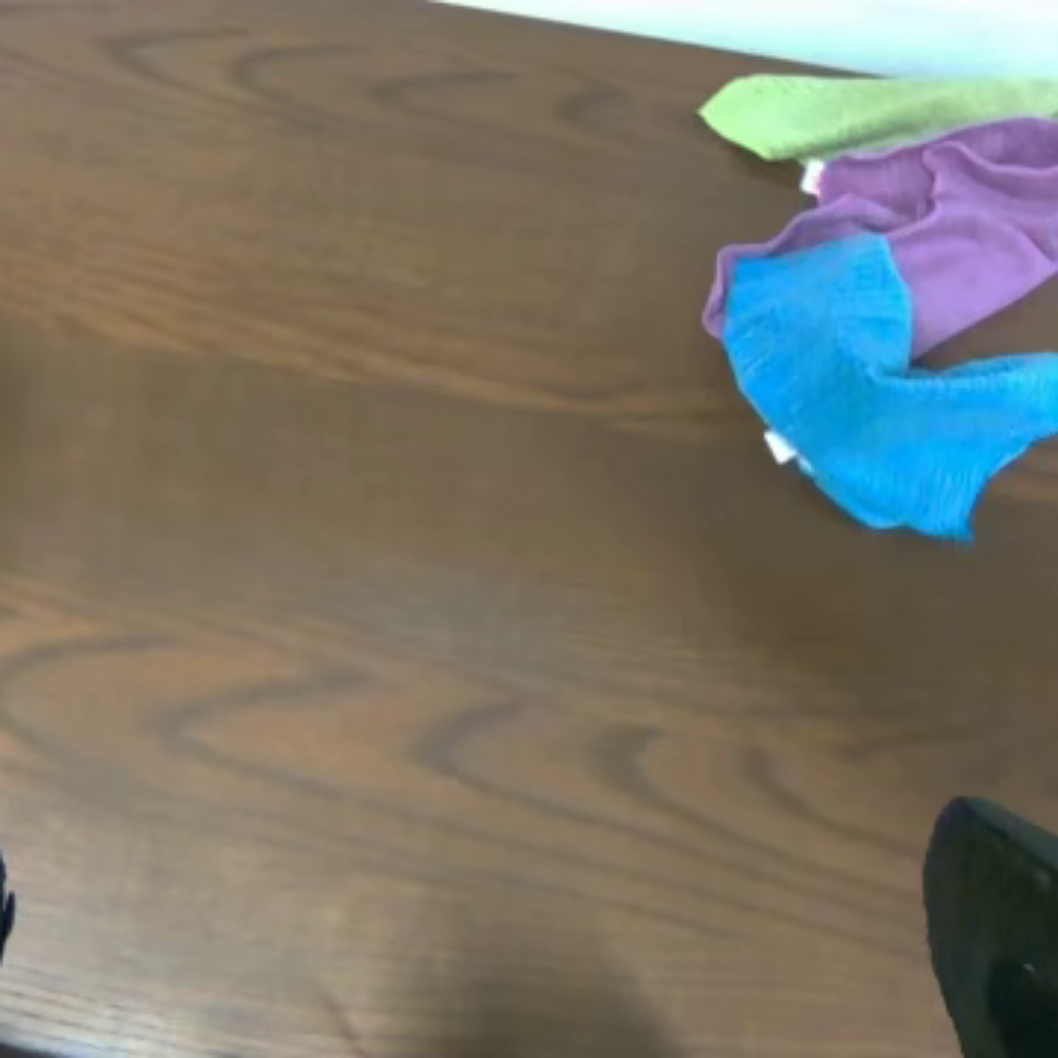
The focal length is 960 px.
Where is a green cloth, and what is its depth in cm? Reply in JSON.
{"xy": [783, 116], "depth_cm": 67.7}
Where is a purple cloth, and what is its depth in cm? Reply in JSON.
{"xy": [971, 195], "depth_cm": 60.6}
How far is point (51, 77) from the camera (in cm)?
67.4
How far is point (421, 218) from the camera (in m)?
0.640
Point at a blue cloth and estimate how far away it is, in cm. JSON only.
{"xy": [906, 436], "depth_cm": 51.5}
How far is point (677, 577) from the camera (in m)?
0.545
